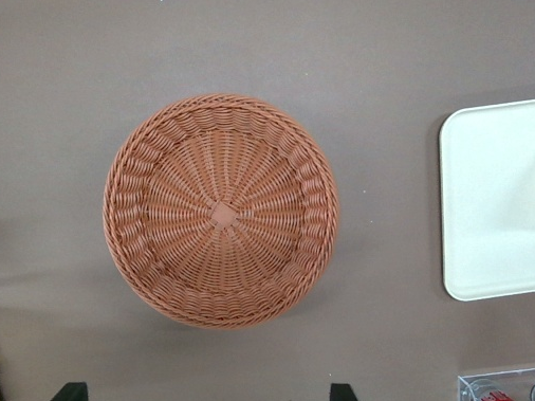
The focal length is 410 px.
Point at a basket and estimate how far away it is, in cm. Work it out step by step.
Position in the image: (222, 204)
Edge pixels: (104, 211), (337, 211)
Span in the image = 337 - 104 = 233 px
Real span: about 28.9 cm
Distance = focal length * real span / span in the image = 410 * 28.9 / 233 = 50.9 cm
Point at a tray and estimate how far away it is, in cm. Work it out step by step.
Position in the image: (506, 247)
Edge pixels: (508, 103), (513, 293)
Span in the image = sqrt((513 - 508)^2 + (293 - 103)^2) = 190 px
Real span: about 26.4 cm
Distance = focal length * real span / span in the image = 410 * 26.4 / 190 = 57.0 cm
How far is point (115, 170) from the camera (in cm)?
49.7
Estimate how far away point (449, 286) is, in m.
0.589
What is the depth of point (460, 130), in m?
0.547
